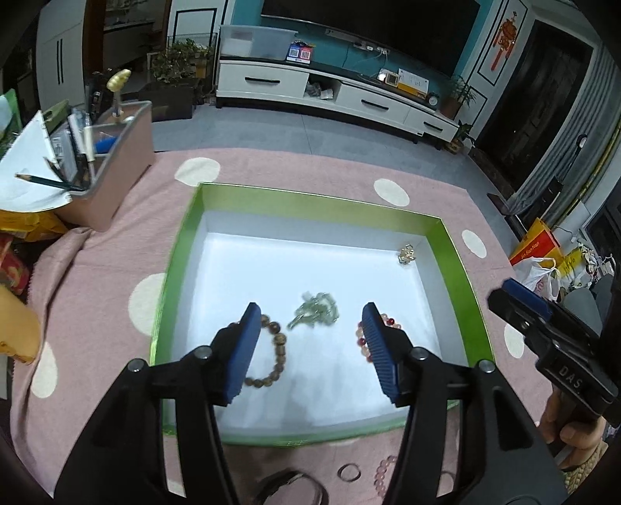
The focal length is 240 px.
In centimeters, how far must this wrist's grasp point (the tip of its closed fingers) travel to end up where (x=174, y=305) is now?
10.3

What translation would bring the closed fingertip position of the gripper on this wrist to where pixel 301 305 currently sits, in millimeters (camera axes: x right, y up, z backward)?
(-8, -23, -98)

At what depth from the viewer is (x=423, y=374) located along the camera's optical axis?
0.209 feet

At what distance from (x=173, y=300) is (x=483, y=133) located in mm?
3129

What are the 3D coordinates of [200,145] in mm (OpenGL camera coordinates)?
(-582, 533, -1089)

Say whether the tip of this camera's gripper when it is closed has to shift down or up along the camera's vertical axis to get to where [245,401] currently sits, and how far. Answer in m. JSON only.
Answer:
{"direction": "down", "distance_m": 0.094}

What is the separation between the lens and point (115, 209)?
0.235 meters

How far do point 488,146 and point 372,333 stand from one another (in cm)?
311.2

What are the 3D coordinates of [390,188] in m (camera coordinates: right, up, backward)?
(0.145, 0.104, -0.406)

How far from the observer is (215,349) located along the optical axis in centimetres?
7.8

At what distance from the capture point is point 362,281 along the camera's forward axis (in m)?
0.267

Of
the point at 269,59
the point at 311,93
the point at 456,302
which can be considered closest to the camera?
the point at 456,302

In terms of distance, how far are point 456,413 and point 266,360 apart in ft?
0.742

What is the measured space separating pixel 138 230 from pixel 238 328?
0.756 ft

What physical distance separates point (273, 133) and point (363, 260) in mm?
1270

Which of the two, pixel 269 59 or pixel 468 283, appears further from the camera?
pixel 269 59

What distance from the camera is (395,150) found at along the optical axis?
1.616m

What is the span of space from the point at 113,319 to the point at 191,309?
0.090 meters

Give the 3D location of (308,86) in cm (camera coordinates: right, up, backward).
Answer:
(-1.4, 112.6, -141.4)

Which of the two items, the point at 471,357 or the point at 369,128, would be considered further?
the point at 369,128

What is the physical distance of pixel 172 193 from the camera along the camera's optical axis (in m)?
0.278

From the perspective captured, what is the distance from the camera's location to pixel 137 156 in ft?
0.847

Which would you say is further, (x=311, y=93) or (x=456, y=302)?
(x=311, y=93)

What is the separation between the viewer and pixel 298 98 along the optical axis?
143.3 cm

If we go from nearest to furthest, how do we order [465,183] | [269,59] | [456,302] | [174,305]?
1. [174,305]
2. [456,302]
3. [269,59]
4. [465,183]

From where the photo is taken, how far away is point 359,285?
10.35 inches

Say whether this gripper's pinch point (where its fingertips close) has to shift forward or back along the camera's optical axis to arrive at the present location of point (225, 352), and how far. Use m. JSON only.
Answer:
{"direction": "back", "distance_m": 0.054}
